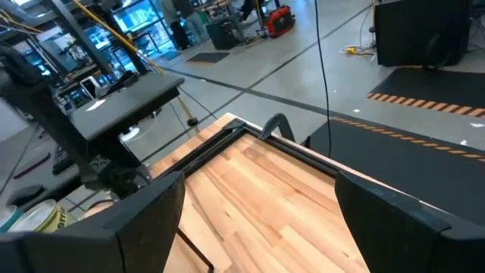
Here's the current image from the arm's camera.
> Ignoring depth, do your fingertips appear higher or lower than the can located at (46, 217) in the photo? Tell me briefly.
In the photo, the fingertips appear higher than the can located at (46, 217).
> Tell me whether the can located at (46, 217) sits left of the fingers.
Yes.
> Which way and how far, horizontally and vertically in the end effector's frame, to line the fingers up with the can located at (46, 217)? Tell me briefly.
Shift 27.0 cm left and 15.8 cm down.
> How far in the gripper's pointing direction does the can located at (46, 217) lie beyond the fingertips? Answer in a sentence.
Moving straight along its axis, the tool tip reaches the level of the can located at (46, 217) after 17.2 cm.
